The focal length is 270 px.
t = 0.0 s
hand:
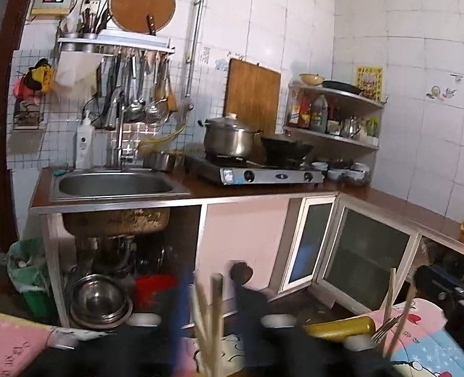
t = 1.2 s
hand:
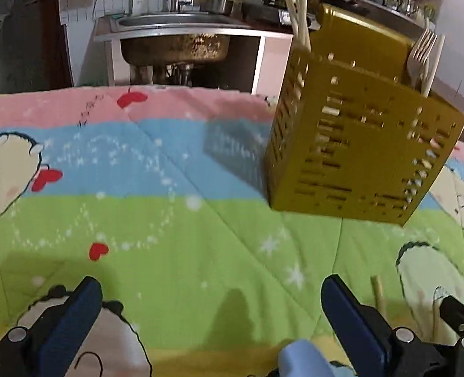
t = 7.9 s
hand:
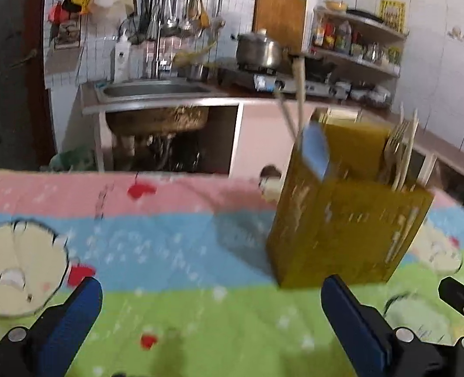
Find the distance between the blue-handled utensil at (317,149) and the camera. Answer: 0.25 m
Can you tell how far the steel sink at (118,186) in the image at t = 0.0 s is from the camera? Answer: 1.00 m
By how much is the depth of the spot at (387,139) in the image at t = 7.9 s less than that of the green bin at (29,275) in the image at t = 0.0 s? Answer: 0.55 m
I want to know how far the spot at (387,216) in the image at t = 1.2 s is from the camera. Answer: 0.23 m
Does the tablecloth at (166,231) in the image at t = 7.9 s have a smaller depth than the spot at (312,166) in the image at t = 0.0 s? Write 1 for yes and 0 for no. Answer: 1
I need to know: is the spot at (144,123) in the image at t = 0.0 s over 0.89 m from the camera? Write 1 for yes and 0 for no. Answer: 1
